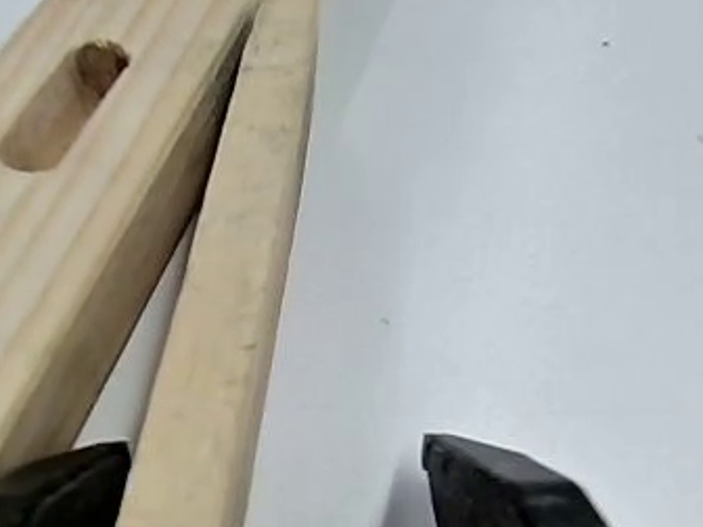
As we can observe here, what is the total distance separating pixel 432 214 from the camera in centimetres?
13.8

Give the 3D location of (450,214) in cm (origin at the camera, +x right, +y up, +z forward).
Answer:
(2.0, 1.0, 13.9)

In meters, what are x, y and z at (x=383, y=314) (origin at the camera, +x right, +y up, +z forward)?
(0.006, -0.010, 0.123)

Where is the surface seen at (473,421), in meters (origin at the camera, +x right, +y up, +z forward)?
(0.022, -0.028, 0.112)

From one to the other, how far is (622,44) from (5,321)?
0.158 meters

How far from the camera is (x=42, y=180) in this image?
0.104m

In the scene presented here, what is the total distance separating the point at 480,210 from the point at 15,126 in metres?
0.090

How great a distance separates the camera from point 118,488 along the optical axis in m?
0.081

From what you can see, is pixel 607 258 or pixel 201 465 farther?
pixel 607 258

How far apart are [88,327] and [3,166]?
3.2 centimetres

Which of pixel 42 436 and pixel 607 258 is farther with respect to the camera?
pixel 607 258

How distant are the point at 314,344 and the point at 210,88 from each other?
0.050 m

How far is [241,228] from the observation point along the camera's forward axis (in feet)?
0.320

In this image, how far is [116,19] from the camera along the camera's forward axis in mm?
128

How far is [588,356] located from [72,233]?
9.4cm

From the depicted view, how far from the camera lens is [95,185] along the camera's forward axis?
0.339 feet

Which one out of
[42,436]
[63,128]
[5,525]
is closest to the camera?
[5,525]

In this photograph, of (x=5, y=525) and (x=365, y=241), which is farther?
(x=365, y=241)

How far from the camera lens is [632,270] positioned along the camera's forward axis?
0.136 meters

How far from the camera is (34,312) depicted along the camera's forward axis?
0.089 metres

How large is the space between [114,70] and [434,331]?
0.078 meters

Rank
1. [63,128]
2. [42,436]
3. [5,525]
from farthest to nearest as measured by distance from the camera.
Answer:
[63,128], [42,436], [5,525]

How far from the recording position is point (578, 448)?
0.111m
